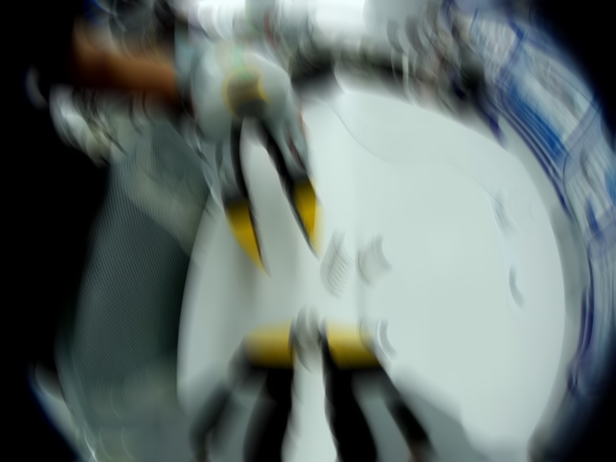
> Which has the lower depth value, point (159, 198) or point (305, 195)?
Should be point (305, 195).
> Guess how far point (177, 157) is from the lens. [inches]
Somewhere near 9.1 inches.
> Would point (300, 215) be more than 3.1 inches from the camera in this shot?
yes
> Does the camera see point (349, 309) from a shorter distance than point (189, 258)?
yes
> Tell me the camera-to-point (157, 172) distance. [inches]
I'd estimate 8.5 inches.
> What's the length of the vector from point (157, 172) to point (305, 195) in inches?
It's about 8.9 inches.
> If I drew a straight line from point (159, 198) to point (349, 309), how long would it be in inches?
Around 11.9 inches, point to point.
